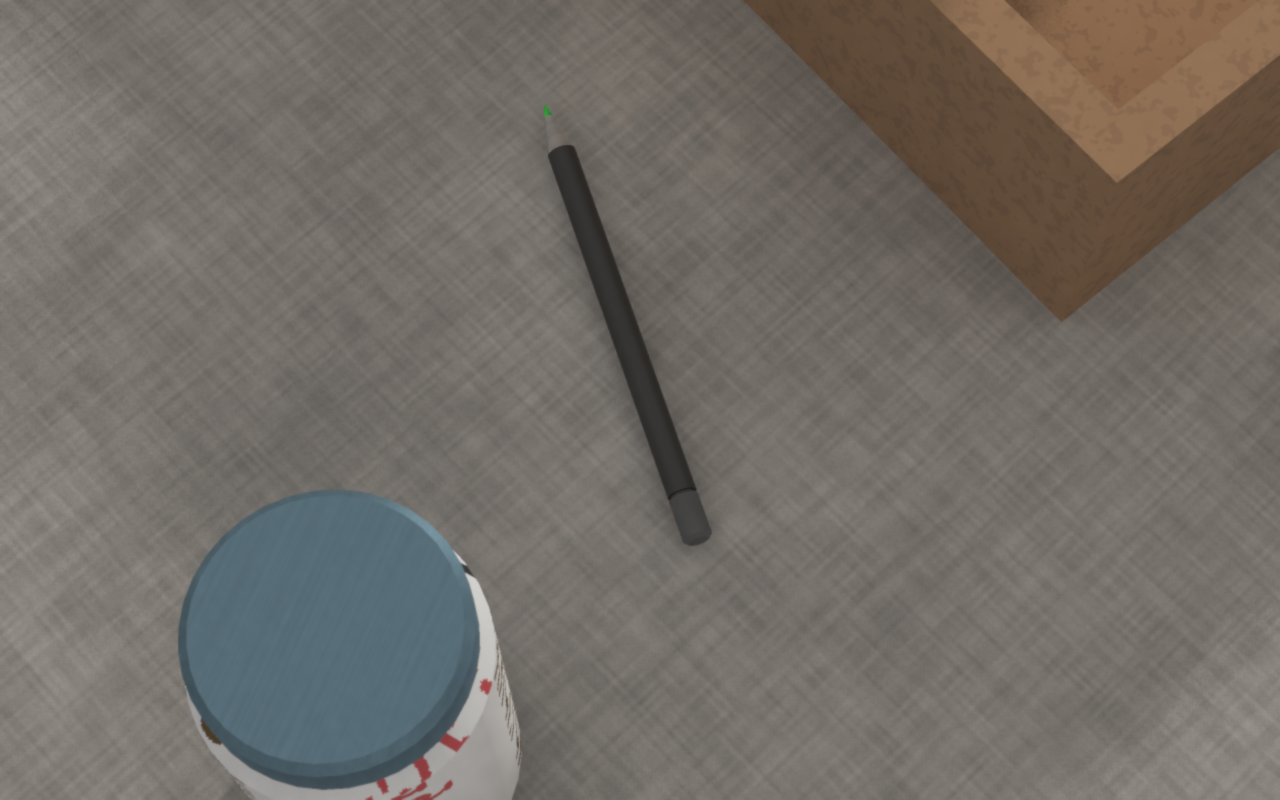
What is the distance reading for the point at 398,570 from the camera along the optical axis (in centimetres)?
42.2

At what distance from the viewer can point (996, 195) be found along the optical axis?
0.54 metres

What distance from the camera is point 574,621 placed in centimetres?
53.0

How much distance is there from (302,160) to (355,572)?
0.616 feet

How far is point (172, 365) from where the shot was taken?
55.7cm

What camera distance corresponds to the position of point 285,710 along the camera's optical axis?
411 mm

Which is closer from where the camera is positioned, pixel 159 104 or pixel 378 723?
pixel 378 723

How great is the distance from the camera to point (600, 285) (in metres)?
0.56

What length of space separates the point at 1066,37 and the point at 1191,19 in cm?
3.4

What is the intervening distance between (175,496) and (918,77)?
0.687ft

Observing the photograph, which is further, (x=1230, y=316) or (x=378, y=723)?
(x=1230, y=316)

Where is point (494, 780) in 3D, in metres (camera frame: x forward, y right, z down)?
(0.476, -0.031, 0.082)

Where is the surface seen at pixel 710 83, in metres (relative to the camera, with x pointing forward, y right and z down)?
(0.587, 0.019, -0.084)

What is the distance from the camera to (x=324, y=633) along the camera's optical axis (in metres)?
0.42

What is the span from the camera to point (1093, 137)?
494 millimetres

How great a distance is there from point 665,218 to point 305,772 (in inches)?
8.33

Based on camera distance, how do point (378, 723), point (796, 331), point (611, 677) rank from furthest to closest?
point (796, 331) → point (611, 677) → point (378, 723)

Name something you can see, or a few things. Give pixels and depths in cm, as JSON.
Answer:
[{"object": "jar", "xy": [347, 658], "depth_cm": 41.5}]
